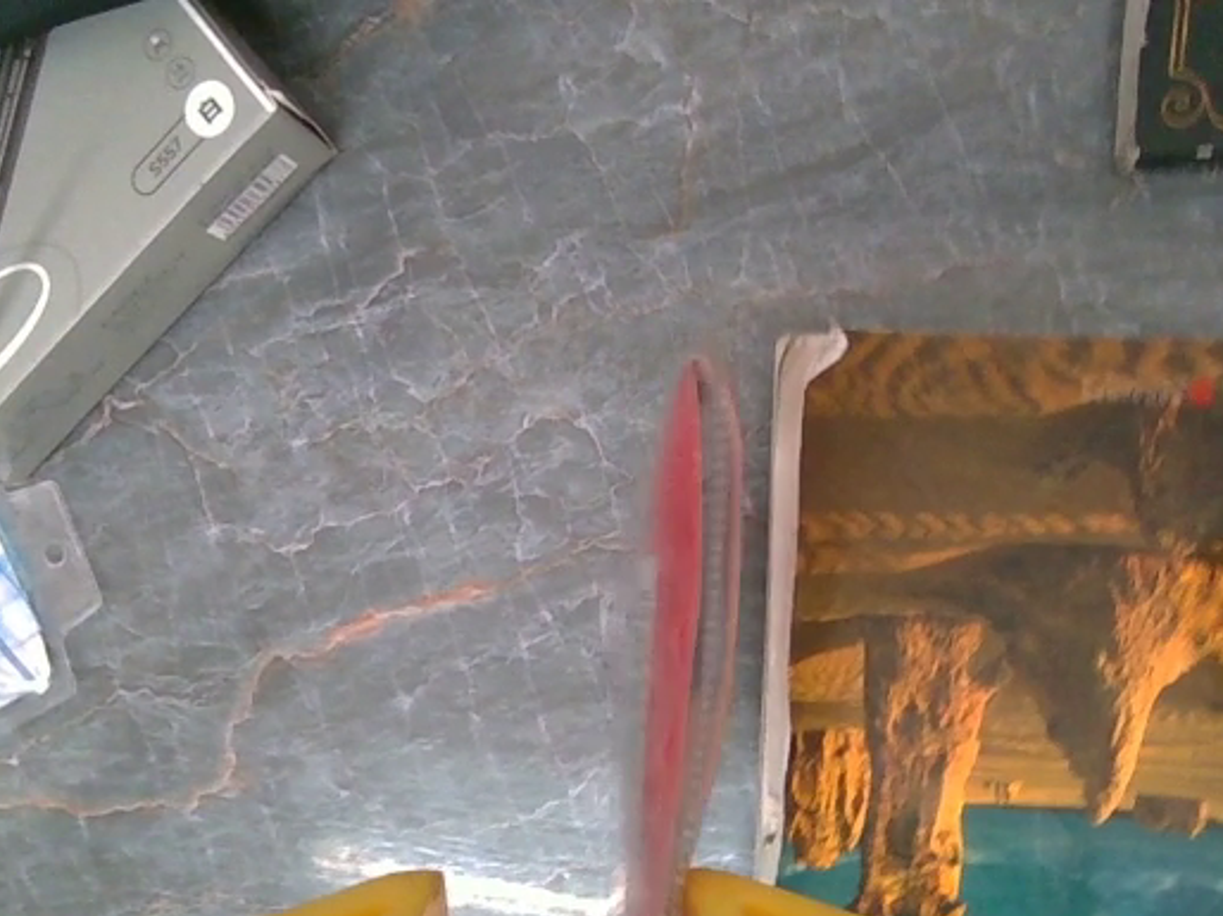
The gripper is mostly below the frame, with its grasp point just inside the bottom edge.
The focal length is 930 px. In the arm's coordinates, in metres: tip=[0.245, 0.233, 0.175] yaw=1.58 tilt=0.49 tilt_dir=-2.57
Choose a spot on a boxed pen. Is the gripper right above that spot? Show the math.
Boxed pen: at (65, 184)
Where the gripper would land: (725, 672)
Error right in the picture ≈ -0.171 m
Error up in the picture ≈ 0.131 m
Picture right, in the arm's axes = (cos(yaw), sin(yaw)) = (cos(1.58), sin(1.58)) = (-0.009, 1.000)
Picture up, in the arm's axes = (-sin(yaw), cos(yaw)) = (-1.000, -0.009)
Move = error right × picture right + error up × picture up = -0.171 × (-0.009, 1.000) + 0.131 × (-1.000, -0.009) = (-0.129, -0.172) m
New position = tip + move = (0.245, 0.233) + (-0.129, -0.172) = (0.116, 0.061) m
Distance to move = √((-0.129)² + (-0.172)²) = 0.215 m
Lined up (within 0.02 m)? 0.215 ≥ 0.02, so no
